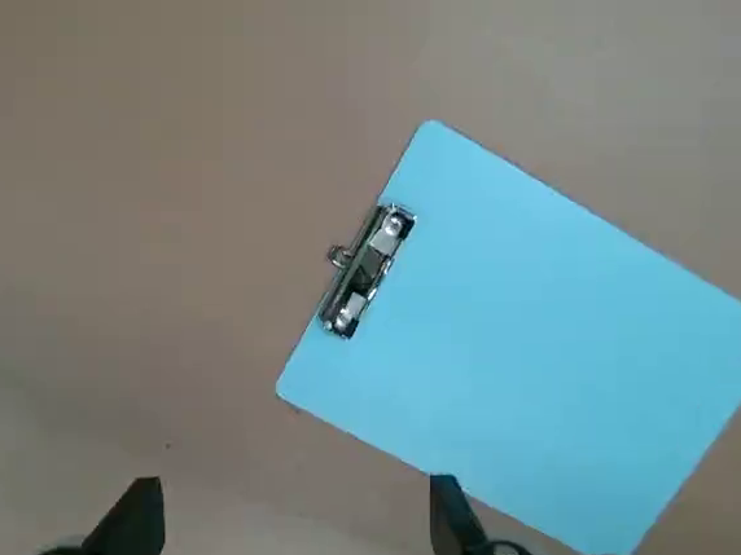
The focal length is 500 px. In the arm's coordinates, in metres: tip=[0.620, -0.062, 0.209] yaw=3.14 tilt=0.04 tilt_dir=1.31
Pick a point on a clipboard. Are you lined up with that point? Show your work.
Clipboard: at (522, 357)
Where the gripper would land: (319, 340)
Error right in the image ≈ 0.147 m
Error up in the image ≈ -0.015 m
Image right, in the arm's axes = (cos(yaw), sin(yaw)) = (cos(3.14), sin(3.14)) = (-1.000, 0.002)
Image up, in the arm's axes = (-sin(yaw), cos(yaw)) = (-0.002, -1.000)
Move = error right × image right + error up × image up = 0.147 × (-1.000, 0.002) + (-0.015) × (-0.002, -1.000) = (-0.147, 0.015) m
Goal = tip + move = (0.620, -0.062) + (-0.147, 0.015) = (0.473, -0.047) m
Distance to move = √((-0.147)² + 0.015²) = 0.148 m
Lined up (within 0.02 m)? 0.148 ≥ 0.02, so no
